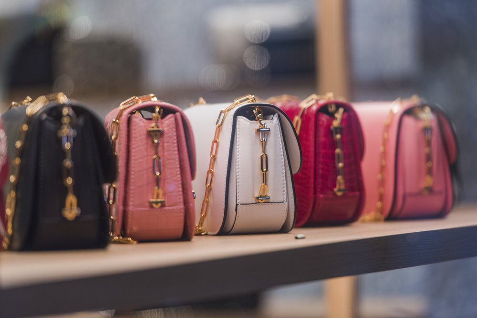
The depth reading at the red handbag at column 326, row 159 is 36 inches.
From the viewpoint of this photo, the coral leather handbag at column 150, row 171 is 31 inches away.
